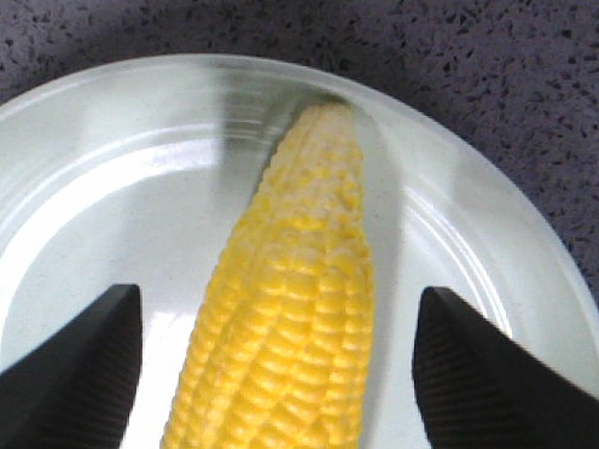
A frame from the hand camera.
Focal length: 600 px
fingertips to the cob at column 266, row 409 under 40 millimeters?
Yes.
